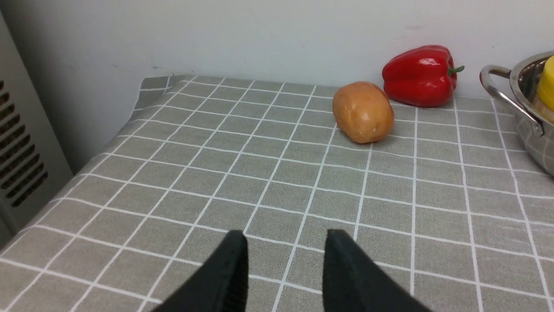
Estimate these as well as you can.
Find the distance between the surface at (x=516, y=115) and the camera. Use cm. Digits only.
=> 39.5
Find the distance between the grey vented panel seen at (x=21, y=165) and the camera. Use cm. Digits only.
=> 62.7
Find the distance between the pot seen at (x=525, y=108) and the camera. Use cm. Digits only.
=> 37.0
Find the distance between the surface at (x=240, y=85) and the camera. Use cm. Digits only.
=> 58.9
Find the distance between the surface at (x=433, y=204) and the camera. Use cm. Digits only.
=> 36.4
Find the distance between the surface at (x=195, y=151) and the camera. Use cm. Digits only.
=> 44.2
